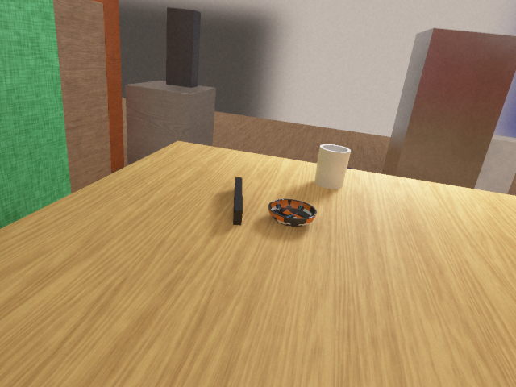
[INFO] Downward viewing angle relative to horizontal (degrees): 22
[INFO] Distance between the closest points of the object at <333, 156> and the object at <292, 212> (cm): 12
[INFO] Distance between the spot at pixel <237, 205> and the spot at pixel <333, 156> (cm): 22
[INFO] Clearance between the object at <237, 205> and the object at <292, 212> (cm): 3
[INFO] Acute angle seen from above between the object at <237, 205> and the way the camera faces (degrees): 5
